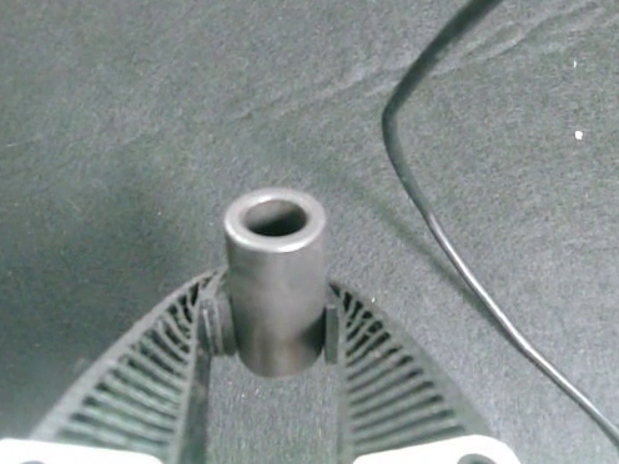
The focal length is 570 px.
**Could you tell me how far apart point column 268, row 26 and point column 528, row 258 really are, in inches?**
5.1

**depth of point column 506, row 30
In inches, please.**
8.4

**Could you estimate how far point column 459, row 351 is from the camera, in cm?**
20.0

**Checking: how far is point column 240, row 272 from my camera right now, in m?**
0.107

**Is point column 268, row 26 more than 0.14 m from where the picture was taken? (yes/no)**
Yes

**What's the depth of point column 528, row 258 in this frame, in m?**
0.203

